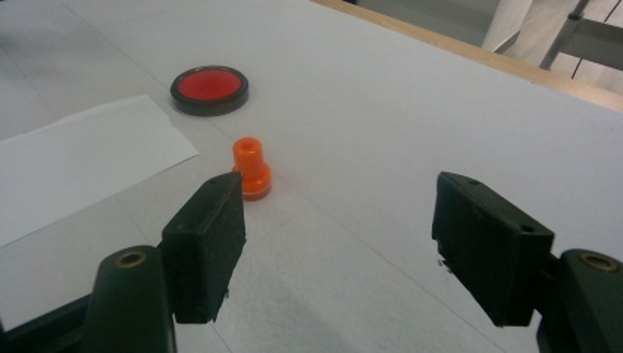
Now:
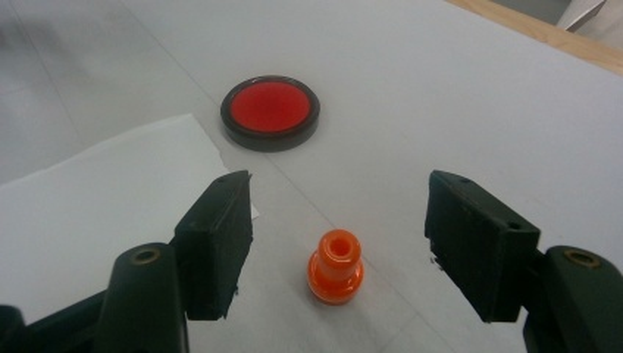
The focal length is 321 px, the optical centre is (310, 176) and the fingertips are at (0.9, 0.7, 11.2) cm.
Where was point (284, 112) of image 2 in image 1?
[219, 87]
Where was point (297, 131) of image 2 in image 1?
[230, 99]
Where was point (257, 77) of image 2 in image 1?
[199, 66]
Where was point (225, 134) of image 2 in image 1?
[174, 107]
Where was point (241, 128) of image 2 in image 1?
[186, 99]
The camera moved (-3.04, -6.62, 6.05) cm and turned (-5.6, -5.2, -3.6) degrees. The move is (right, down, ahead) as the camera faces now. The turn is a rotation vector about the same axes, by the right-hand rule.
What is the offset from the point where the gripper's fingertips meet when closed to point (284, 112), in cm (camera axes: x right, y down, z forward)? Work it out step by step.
Match in image 1: (219, 87)
Lens distortion: small
Without the rotation = (219, 87) rotated by (5.6, 5.2, 3.6) degrees = (254, 50)
Disparity in y = 50 - 112 = -62 px
Pixels from centre = 50 - 176 = -126 px
Depth = (focal length * move down - pixels from centre * move ahead) / disparity = (321 * (-6.62) - (-126) * 6.05) / (-62) = (-2125.02 - (-762.3)) / (-62) = -1362.72 / (-62) = 22.0 cm
Right of the camera = (x - centre x) * depth / focal length = (284 - 310) * 22.0 / 321 = -1.8 cm
Down from the camera = (y - centre y) * depth / focal length = (112 - 176) * 22.0 / 321 = -4.4 cm
Offset = (right, down, depth) - fingertips = (-1.8, -4.4, 22.0) - (0.9, 0.7, 11.2) = (-2.7, -5.1, 10.8) cm
Is that point where the fingertips would close? no
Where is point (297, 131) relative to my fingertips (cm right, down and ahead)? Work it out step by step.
Match in image 1: (230, 99)
Lens distortion: small
Without the rotation = (230, 99) rotated by (5.6, 5.2, 3.6) degrees = (264, 63)
Disparity in y = 63 - 131 = -68 px
Pixels from centre = 63 - 176 = -113 px
Depth = (focal length * move down - pixels from centre * move ahead) / disparity = (321 * (-6.62) - (-113) * 6.05) / (-68) = (-2125.02 - (-683.65)) / (-68) = -1441.37 / (-68) = 21.2 cm
Right of the camera = (x - centre x) * depth / focal length = (297 - 310) * 21.2 / 321 = -0.9 cm
Down from the camera = (y - centre y) * depth / focal length = (131 - 176) * 21.2 / 321 = -3.0 cm
Offset = (right, down, depth) - fingertips = (-0.9, -3.0, 21.2) - (0.9, 0.7, 11.2) = (-1.8, -3.7, 10.0) cm
Is that point where the fingertips would close? no
